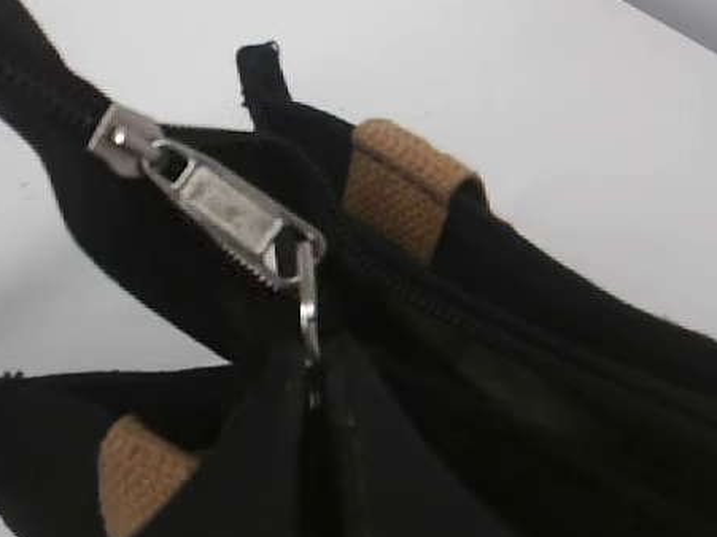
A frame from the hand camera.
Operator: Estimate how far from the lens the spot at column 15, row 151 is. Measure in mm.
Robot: 393 mm
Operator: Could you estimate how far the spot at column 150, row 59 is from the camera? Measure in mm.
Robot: 417 mm
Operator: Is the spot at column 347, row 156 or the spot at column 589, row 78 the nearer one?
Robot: The spot at column 347, row 156
